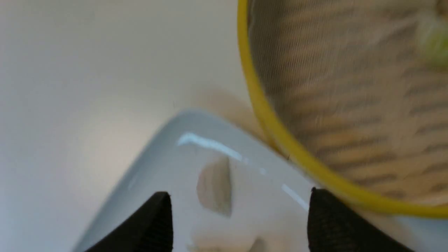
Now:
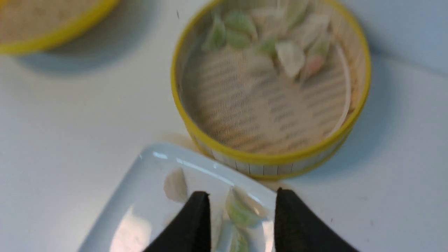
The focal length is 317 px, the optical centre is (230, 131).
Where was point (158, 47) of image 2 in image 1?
out of view
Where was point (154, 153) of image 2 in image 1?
[188, 126]
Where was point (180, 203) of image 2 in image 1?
[219, 215]
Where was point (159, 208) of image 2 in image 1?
[185, 215]
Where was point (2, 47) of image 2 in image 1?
out of view
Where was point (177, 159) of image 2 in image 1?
[223, 143]
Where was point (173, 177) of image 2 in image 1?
[212, 173]
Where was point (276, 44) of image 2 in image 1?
out of view
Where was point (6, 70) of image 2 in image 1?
out of view
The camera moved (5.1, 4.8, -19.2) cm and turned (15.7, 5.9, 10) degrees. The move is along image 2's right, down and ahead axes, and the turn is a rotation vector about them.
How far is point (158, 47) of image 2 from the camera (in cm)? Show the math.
Match in image 1: out of view, so can't triangulate
Depth: about 54.4 cm
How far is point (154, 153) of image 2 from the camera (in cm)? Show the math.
Match in image 1: (188, 126)
Lens distortion: small
Without the rotation = (188, 126) rotated by (-15.7, -5.9, -10) degrees = (160, 226)
Parallax in y = 226 - 153 = 73 px
Pixels from centre = 226 - 131 = 95 px
Depth = (focal length * move down - pixels from centre * move ahead) / parallax = (317 * 4.8 - 95 * (-19.2)) / 73 = (1521.6 - (-1824)) / 73 = 3345.6 / 73 = 45.8 cm
